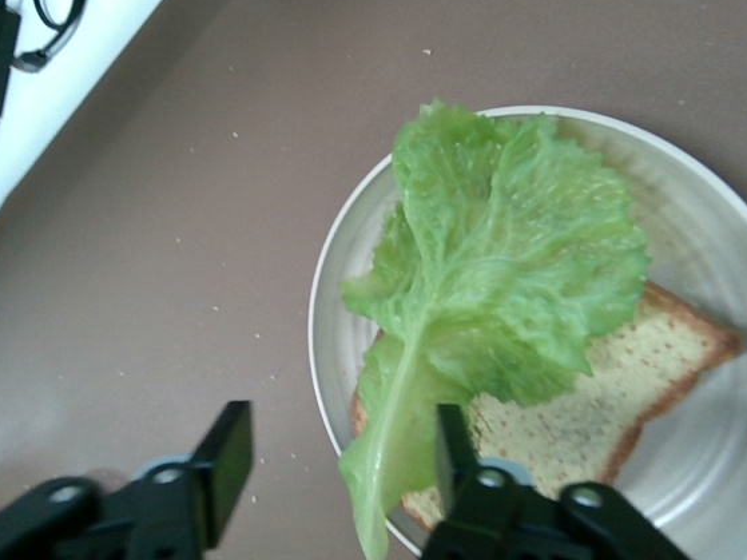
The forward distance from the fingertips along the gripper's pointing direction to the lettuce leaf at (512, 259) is 1.2 in.
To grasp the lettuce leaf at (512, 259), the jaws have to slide right.
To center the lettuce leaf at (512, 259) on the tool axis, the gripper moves 2.3 in to the right and 2.0 in up.
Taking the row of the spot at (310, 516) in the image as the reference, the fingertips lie above it.
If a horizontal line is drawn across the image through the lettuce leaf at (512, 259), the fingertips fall below it.
